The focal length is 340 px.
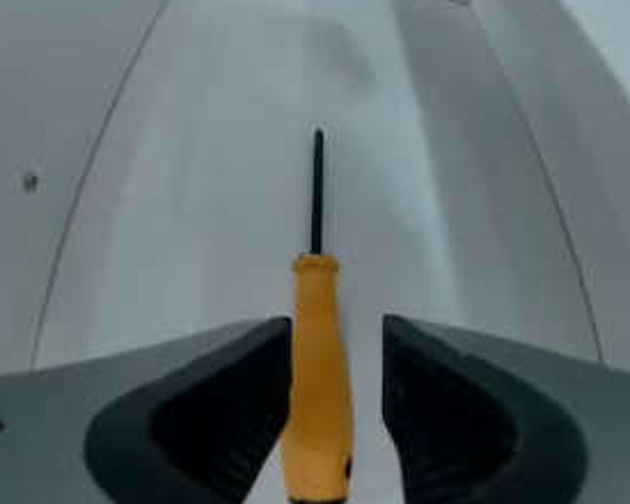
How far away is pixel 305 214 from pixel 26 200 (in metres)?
0.12

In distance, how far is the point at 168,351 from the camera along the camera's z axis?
89mm

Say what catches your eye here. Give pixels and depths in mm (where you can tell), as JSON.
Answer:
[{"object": "screwdriver", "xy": [321, 374]}, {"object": "open white drawer", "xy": [273, 88], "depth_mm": 192}]

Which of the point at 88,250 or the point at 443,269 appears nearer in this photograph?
the point at 88,250

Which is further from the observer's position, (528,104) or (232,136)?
(528,104)

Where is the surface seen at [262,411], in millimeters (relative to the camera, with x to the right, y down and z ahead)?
(-15, 47, 104)

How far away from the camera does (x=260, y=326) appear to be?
0.359 feet

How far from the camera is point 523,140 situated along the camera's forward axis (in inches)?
8.51

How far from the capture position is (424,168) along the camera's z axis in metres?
0.19

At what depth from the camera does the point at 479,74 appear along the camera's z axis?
232 mm

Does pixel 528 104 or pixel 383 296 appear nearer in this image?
pixel 383 296

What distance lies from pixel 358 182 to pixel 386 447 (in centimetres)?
12.7

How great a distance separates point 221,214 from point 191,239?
1.8 centimetres

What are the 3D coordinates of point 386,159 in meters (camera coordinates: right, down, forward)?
(0.041, -0.052, 0.190)

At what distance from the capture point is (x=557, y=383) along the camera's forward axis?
68mm

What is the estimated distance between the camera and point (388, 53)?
0.723 ft

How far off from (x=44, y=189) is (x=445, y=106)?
0.770 ft

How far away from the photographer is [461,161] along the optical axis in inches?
7.84
